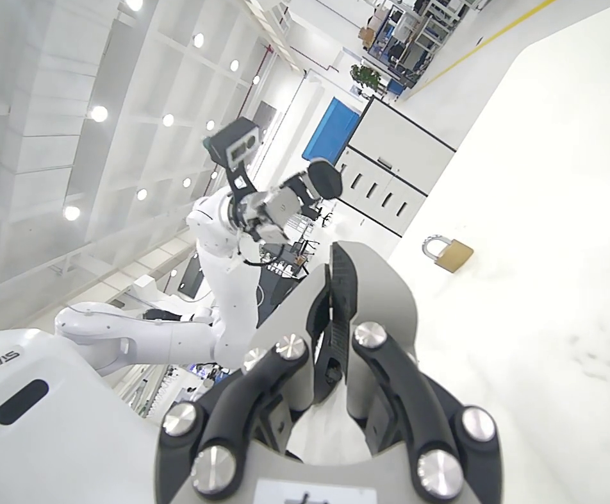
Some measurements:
Work out how far the small brass padlock at (448, 252) is from the camera's viewpoint. Use centimetres. Reply in plain English.
That's 40.8 centimetres.
Is it the point at (598, 382) or the point at (170, 63) that's farther from the camera? Reply in plain English.
Looks like the point at (170, 63).
From where this photo was taken, how far away is the point at (579, 6)? Use centimetres. Reply in plain English.
The depth is 179.7 centimetres.
how far away is the point at (601, 329) from the camera in this shot
Use centimetres. Reply in plain English.
It's 19.5 centimetres away.
